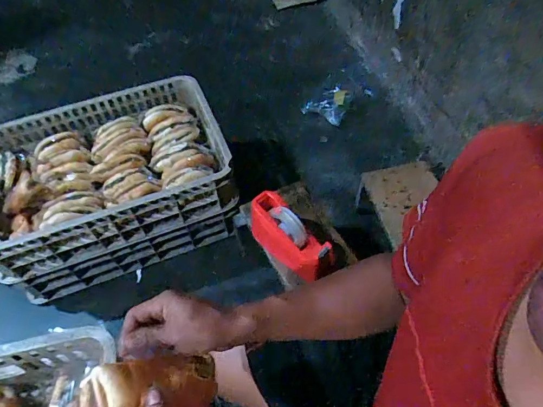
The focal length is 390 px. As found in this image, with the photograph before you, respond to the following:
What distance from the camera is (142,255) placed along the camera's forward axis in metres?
1.009

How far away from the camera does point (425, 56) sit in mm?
1142

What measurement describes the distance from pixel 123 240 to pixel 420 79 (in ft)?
3.204

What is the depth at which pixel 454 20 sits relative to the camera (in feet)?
3.338

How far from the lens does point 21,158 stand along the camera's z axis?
1082 millimetres

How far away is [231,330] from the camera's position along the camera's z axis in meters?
0.425

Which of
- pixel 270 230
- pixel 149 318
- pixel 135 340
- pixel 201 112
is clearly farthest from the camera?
pixel 201 112

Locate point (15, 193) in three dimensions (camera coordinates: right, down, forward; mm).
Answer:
(-620, -24, 943)

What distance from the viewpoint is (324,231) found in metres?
0.839

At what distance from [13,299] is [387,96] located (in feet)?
4.199

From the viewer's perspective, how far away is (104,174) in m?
1.003

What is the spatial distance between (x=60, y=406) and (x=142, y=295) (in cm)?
54.1

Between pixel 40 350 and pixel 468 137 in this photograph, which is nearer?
pixel 40 350

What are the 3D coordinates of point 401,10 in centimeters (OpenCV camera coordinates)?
(40.3, -59.8, 120.0)

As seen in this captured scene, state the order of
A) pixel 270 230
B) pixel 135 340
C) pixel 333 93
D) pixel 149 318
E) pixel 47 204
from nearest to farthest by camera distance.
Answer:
pixel 135 340
pixel 149 318
pixel 270 230
pixel 47 204
pixel 333 93

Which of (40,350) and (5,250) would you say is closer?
(40,350)

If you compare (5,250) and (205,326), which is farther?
(5,250)

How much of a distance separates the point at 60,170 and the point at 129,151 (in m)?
0.179

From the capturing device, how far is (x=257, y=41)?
1.287 m

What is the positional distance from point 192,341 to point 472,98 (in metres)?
0.933

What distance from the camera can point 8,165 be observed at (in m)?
1.004

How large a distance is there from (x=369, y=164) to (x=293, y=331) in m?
0.981

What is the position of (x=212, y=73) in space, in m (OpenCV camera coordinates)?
(-0.181, -0.399, 1.193)
